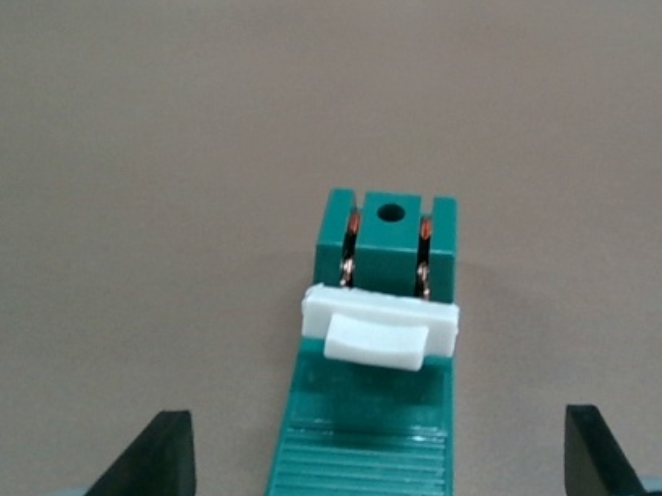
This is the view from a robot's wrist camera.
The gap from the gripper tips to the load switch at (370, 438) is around 1.7 cm.
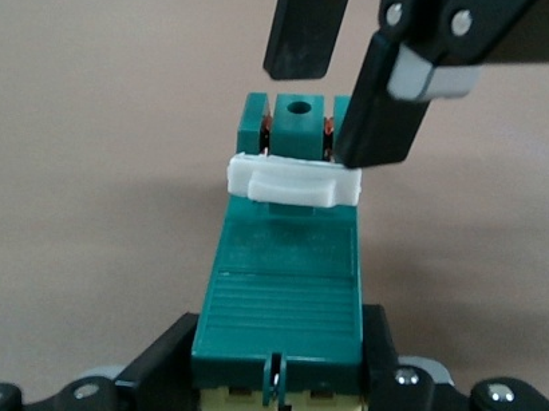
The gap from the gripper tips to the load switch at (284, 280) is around 3.4 cm.
